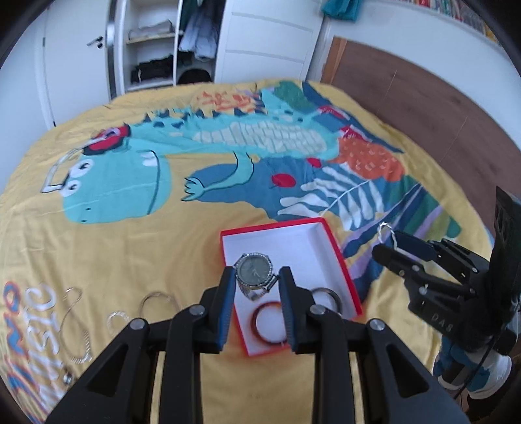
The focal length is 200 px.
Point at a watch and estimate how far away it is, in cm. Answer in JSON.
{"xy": [256, 279], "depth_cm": 11.5}
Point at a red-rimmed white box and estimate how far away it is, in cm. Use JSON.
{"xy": [304, 245], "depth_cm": 38.4}
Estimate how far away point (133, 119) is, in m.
0.582
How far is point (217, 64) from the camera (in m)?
1.038
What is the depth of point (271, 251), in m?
0.361
